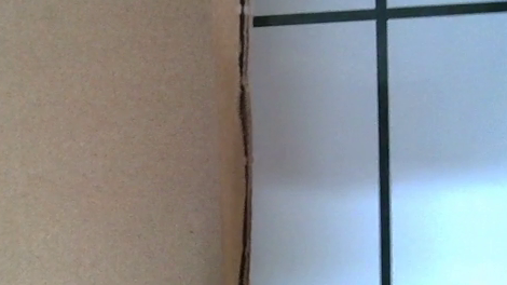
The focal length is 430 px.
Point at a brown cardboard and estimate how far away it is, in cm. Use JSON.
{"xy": [231, 18], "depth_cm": 15.3}
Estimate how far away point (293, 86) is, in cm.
15.1
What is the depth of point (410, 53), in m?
0.146
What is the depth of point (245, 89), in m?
0.153
